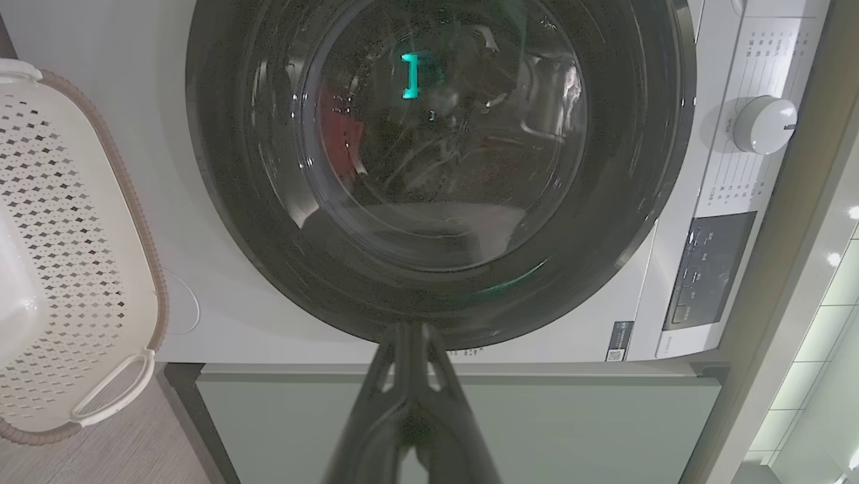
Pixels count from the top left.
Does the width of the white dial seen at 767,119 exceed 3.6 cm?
Yes
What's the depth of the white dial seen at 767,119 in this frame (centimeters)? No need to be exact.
41 cm
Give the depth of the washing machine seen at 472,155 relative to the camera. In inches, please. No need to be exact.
19 in
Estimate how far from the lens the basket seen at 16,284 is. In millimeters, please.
464 mm
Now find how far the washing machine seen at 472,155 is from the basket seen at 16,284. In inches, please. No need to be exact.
21 in
